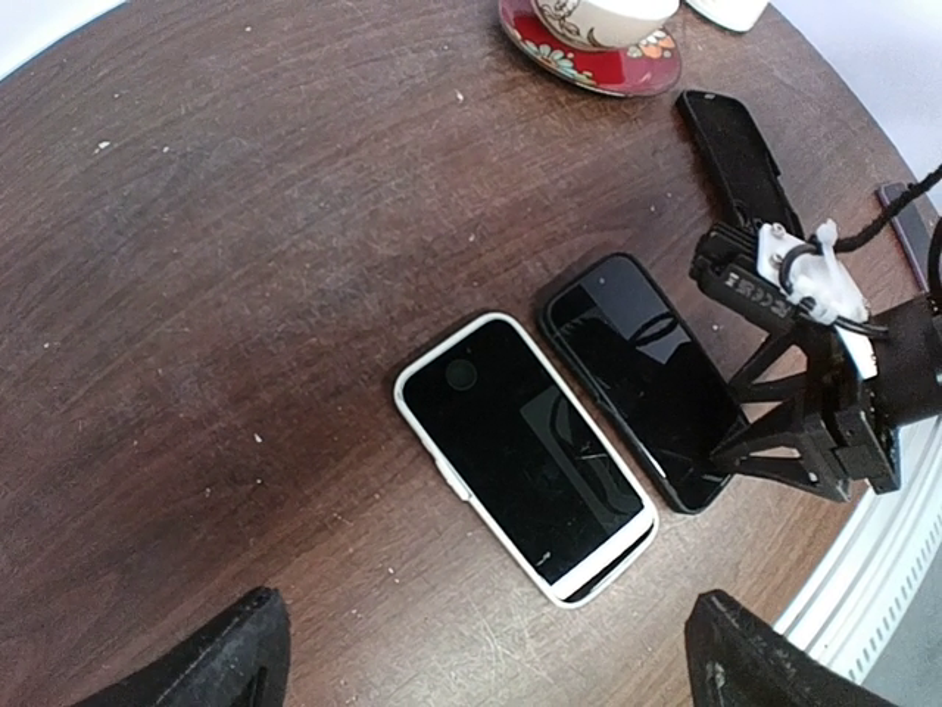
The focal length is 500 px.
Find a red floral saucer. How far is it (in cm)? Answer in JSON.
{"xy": [642, 69], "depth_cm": 33.6}
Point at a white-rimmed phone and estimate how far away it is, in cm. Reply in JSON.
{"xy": [511, 441], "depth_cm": 24.6}
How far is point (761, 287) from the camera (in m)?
0.181
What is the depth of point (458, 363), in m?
0.249
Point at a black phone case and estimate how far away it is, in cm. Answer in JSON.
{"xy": [744, 170], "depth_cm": 33.8}
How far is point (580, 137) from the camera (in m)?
0.315
